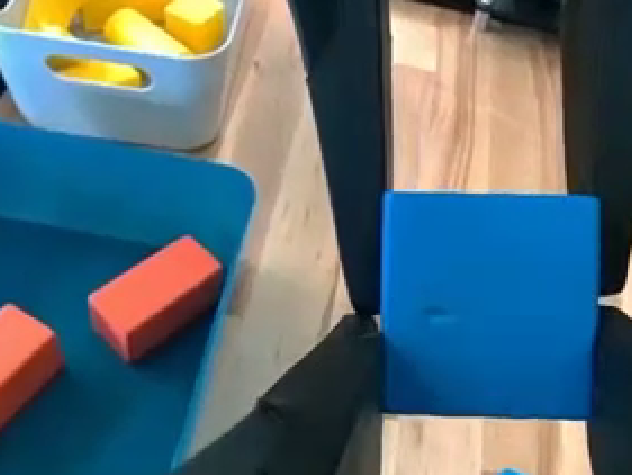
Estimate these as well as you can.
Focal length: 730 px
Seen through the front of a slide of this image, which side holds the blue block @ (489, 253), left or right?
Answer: Right.
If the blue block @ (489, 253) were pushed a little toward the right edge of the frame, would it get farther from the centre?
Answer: Yes.
